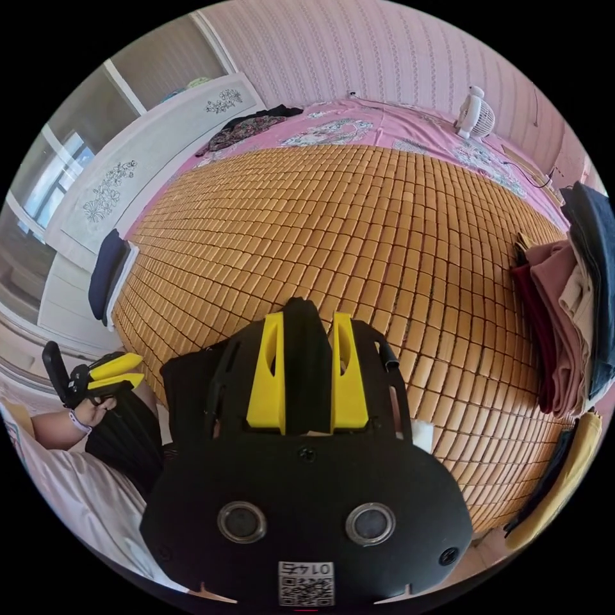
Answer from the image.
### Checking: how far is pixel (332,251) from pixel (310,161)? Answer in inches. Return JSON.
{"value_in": 13.8}

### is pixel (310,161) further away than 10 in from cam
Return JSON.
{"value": true}

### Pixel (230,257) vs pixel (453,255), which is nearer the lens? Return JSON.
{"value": "pixel (453,255)"}

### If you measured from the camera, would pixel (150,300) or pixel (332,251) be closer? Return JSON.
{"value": "pixel (332,251)"}

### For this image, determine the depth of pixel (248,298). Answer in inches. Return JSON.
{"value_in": 11.4}

